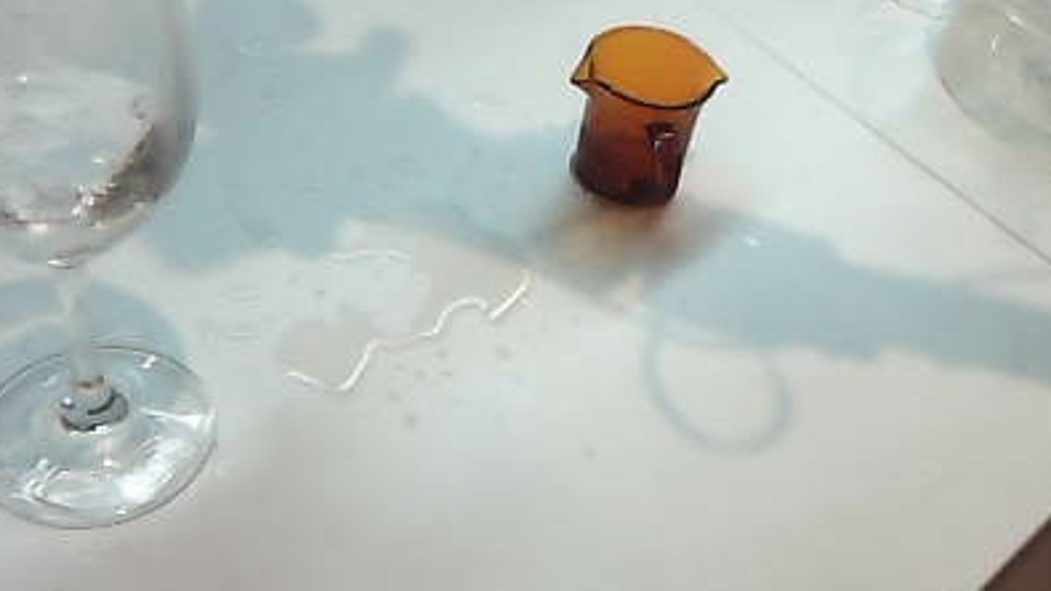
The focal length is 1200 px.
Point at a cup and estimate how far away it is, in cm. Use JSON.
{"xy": [645, 81], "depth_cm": 53.1}
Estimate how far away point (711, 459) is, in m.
0.46
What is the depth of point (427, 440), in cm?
43.5
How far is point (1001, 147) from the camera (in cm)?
65.1
